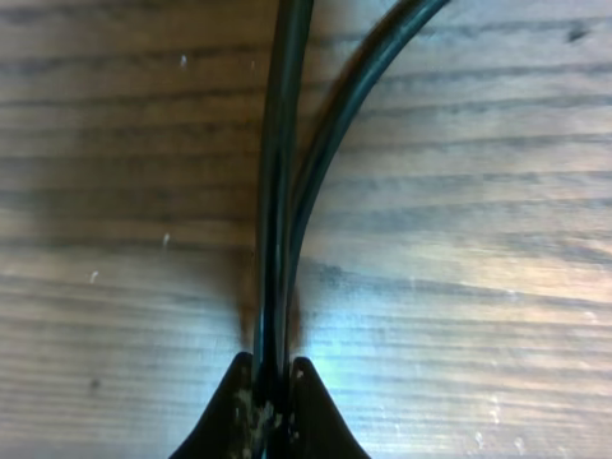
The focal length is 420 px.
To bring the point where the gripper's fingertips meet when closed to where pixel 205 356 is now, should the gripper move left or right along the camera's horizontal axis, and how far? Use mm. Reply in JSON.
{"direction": "left", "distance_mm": 18}

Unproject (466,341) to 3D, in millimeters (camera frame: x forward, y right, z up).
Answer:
(104, 39, -27)

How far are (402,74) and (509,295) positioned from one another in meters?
0.057

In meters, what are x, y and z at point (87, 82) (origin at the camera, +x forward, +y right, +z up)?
(0.071, -0.039, 0.026)

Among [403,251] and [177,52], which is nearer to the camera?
[177,52]

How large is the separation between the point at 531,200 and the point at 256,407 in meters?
0.076

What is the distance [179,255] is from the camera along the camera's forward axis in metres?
0.088

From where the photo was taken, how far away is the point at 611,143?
0.084 m

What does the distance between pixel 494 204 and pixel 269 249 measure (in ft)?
0.155

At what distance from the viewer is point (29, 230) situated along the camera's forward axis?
83 mm

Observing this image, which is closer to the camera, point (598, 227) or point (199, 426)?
point (199, 426)

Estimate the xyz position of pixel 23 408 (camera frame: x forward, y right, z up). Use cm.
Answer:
(10.6, -7.6, -4.8)

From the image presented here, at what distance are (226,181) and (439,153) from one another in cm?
4.2

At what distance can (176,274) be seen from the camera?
0.090 m

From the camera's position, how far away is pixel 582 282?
9.8 cm

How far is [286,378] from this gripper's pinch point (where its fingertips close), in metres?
0.004

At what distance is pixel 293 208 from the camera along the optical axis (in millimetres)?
84

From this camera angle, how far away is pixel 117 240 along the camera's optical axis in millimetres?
86

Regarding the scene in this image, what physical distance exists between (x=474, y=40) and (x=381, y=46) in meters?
0.016

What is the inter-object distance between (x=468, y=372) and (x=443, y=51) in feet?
0.259

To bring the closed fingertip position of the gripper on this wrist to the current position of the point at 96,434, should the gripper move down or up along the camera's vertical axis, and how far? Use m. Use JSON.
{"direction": "down", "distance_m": 0.023}

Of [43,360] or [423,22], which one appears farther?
[43,360]

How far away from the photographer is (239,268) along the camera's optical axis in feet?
0.297

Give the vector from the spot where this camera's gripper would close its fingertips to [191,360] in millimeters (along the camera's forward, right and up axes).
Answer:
(7, -22, 1)

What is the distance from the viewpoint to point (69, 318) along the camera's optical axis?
9.4 centimetres
